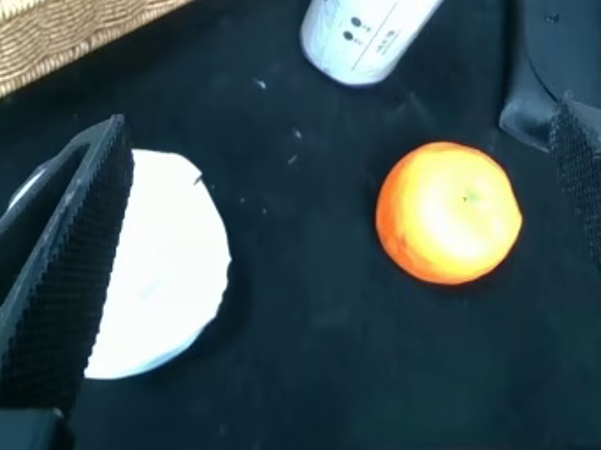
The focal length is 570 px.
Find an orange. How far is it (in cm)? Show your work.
Pixel: (448, 211)
Edges: (398, 164), (498, 265)
Span in the image = sqrt((498 - 398)**2 + (265 - 164)**2) = 142 px
Real span ~ 7.2 cm
Depth = focal length * real span / span in the image = 570 * 7.2 / 142 = 28.9 cm
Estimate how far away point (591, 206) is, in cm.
11.0
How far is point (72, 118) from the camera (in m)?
0.30
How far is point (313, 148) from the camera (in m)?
0.33
